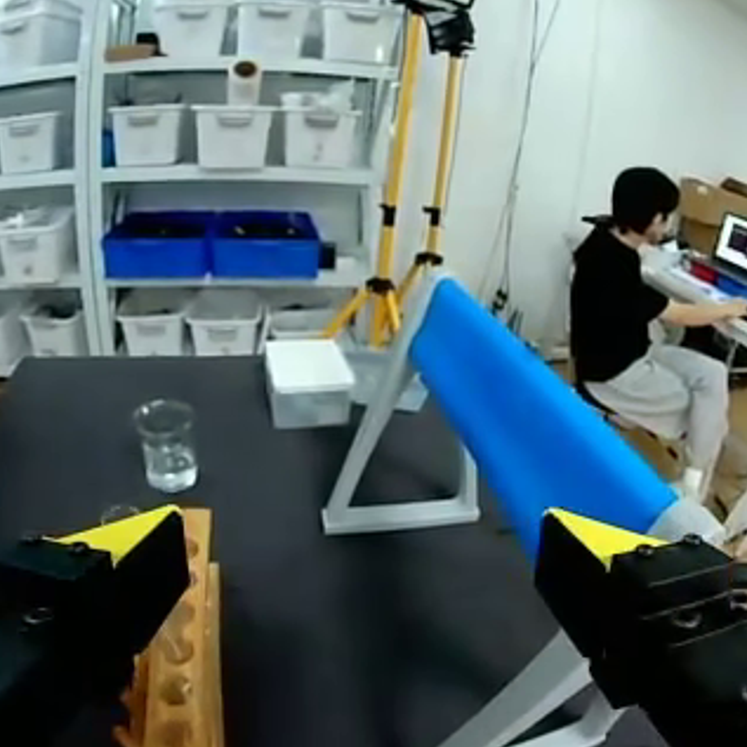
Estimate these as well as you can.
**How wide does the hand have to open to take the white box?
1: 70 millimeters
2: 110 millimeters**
2: 110 millimeters

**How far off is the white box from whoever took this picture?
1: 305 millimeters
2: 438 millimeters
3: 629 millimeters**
3: 629 millimeters

